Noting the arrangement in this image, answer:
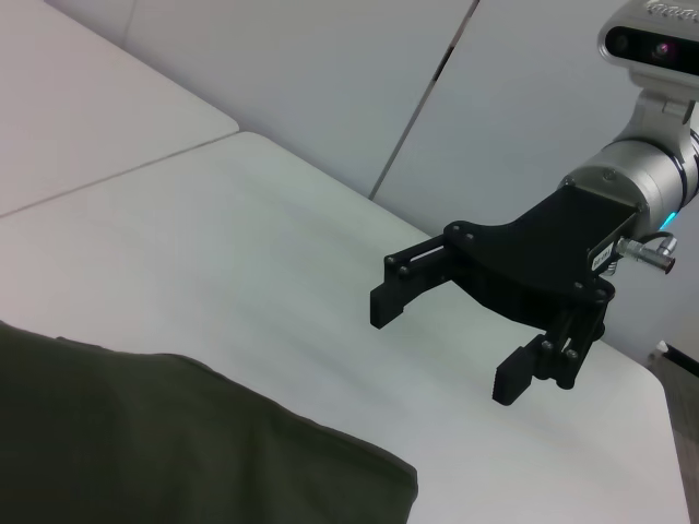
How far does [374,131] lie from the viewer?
802mm

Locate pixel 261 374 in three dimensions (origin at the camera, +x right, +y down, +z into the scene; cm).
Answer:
(-5.8, 7.8, 47.5)

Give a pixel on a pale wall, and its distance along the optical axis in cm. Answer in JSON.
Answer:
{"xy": [329, 66], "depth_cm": 78.9}

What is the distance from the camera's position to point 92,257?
0.50 m

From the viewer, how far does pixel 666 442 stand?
0.66 m

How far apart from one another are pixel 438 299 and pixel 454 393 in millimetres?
147

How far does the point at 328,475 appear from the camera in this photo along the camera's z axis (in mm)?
420

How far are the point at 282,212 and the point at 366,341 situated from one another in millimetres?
194

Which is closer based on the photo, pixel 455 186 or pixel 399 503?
pixel 399 503

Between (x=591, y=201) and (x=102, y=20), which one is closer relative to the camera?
(x=591, y=201)

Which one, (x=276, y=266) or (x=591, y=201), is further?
(x=276, y=266)

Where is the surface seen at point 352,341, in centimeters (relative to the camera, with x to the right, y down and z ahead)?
(0.9, 6.3, 56.1)

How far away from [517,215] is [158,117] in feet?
1.39

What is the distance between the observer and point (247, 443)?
0.41 m

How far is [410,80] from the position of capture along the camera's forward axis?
764mm

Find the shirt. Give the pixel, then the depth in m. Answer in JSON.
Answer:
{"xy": [165, 438], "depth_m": 0.392}

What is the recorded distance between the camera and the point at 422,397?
21.27 inches

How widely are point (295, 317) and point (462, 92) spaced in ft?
1.16

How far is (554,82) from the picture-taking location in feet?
2.32
